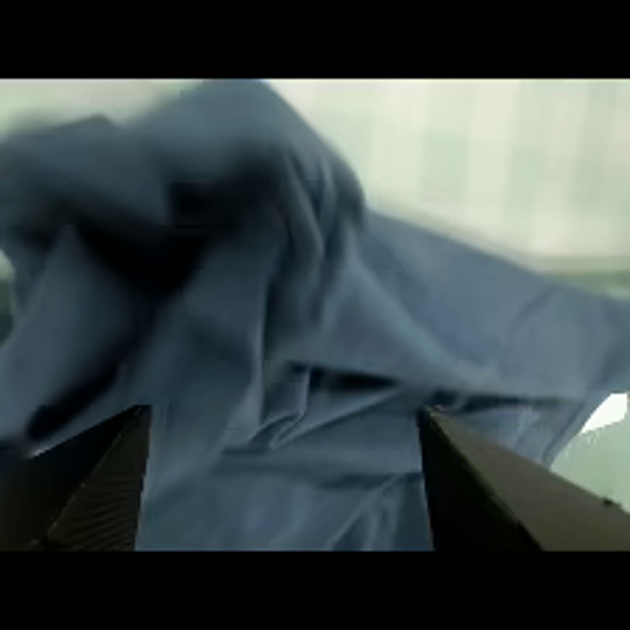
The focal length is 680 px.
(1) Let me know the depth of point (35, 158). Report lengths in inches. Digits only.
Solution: 9.1
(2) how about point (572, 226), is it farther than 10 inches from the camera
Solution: yes
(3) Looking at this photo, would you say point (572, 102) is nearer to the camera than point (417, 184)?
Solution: no
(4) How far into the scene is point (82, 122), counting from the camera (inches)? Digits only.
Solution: 9.4
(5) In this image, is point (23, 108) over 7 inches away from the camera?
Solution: yes
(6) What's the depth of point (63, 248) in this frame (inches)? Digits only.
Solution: 9.4
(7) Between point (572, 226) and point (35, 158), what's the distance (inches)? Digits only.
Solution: 14.5
